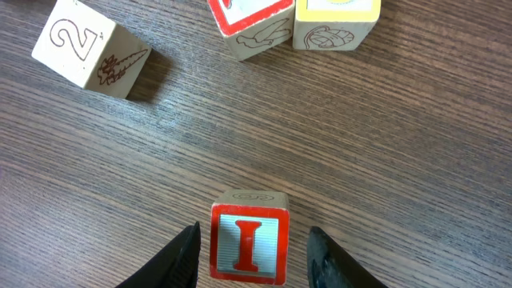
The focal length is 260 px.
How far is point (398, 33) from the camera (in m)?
0.118
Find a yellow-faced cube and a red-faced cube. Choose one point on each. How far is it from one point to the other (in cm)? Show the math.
Yellow-faced cube: at (336, 28), depth ≈ 9.8 cm
Red-faced cube: at (252, 25), depth ≈ 9.5 cm
Difference in the image plane ≈ 3.2 cm
Depth difference = 9.8 - 9.5 = 0.3 cm
Distance = √(difference in the image plane² + depth difference²) = √(3.2² + 0.3²) = 3.2 cm
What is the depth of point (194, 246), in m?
0.086
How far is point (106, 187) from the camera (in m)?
0.136
